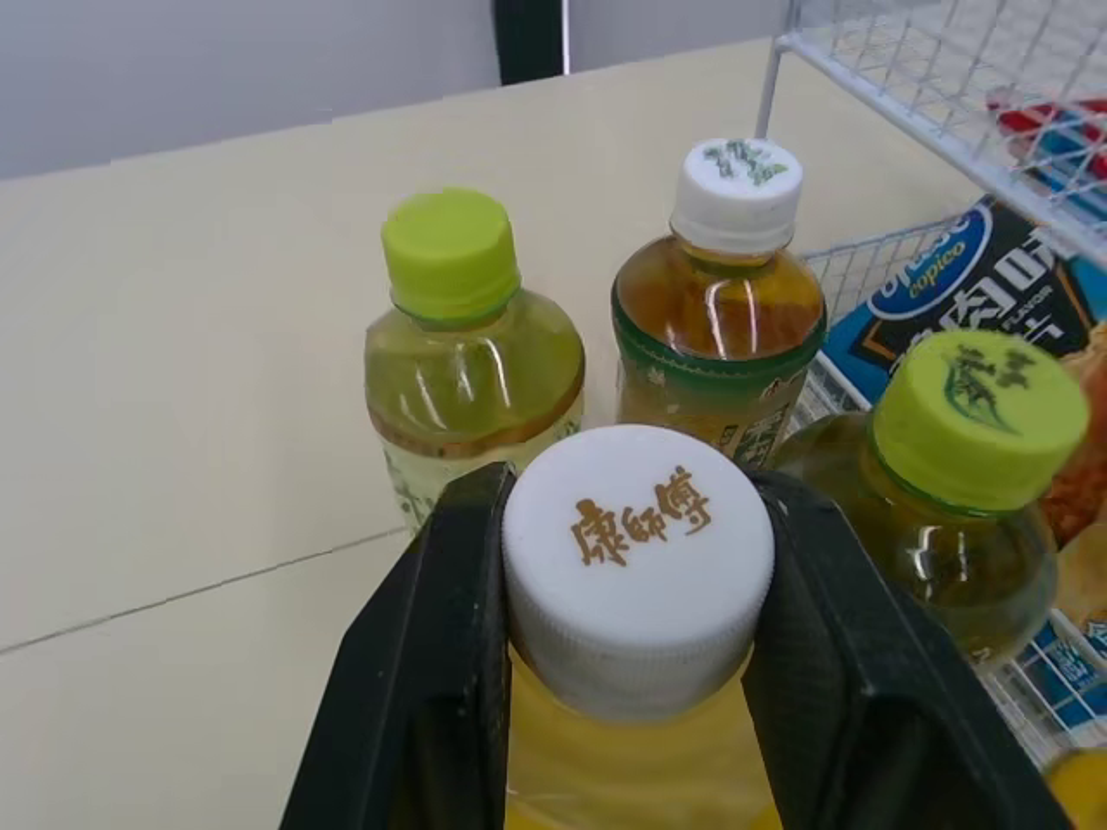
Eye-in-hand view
Who is nearer to the camera, the green-capped bottle near x=474, y=362 or the white cap near x=635, y=609? Use a full sentence. Measured from the camera, the closer of the green-capped bottle near x=474, y=362 and the white cap near x=635, y=609 is the white cap.
How wide must the gripper open to fit around the white cap near x=635, y=609? Use a full sentence. To grasp the white cap near x=635, y=609, the gripper must open about 29 millimeters.
How wide is the lime cap near x=447, y=241, for grasping purposes? Use a full sentence. The lime cap near x=447, y=241 measures 28 millimeters across.
